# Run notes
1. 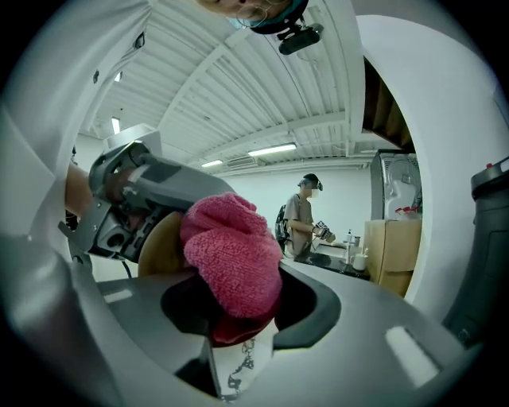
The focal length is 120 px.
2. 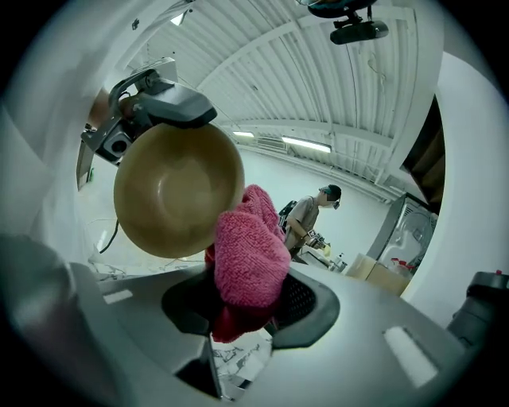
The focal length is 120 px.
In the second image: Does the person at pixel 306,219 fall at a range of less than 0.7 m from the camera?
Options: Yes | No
No
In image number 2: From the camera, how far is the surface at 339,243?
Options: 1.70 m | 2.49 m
2.49 m
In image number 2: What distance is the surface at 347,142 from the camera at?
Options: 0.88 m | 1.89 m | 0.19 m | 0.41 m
1.89 m
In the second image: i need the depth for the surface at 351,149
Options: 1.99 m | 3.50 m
1.99 m
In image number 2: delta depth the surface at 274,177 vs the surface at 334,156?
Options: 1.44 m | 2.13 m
1.44 m
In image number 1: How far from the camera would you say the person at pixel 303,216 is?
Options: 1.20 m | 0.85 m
1.20 m
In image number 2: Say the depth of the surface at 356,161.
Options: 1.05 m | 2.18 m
2.18 m
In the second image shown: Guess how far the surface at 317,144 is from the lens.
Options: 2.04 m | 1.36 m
2.04 m
